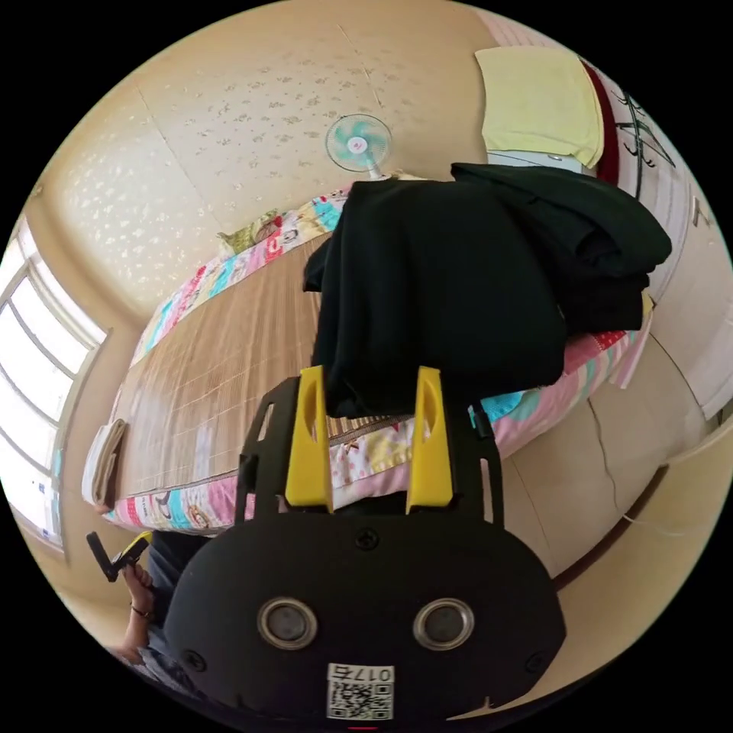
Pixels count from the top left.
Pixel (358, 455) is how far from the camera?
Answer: 34.2 cm.
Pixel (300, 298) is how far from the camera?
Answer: 66.4 cm.
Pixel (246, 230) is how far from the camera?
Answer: 126.1 cm.
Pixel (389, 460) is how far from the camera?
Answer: 32.4 cm.
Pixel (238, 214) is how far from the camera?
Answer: 129.0 cm.
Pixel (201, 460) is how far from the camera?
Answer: 44.2 cm.
